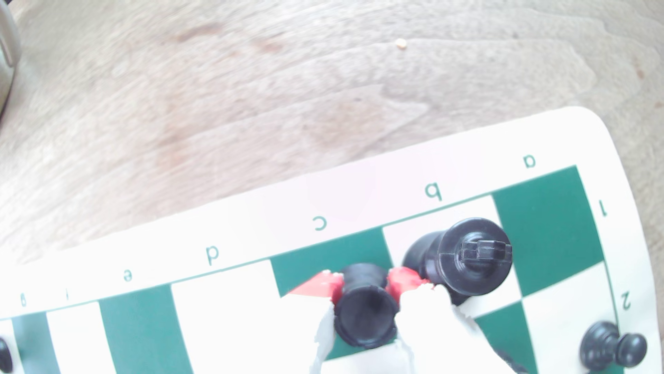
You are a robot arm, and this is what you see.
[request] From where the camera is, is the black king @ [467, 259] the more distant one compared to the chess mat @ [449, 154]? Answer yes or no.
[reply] no
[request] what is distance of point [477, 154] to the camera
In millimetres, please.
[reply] 142mm
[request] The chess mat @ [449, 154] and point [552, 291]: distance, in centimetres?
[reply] 6.1cm
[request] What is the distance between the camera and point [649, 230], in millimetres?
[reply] 131mm
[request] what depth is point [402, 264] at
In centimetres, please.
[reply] 13.4cm
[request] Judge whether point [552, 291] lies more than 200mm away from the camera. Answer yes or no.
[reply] no
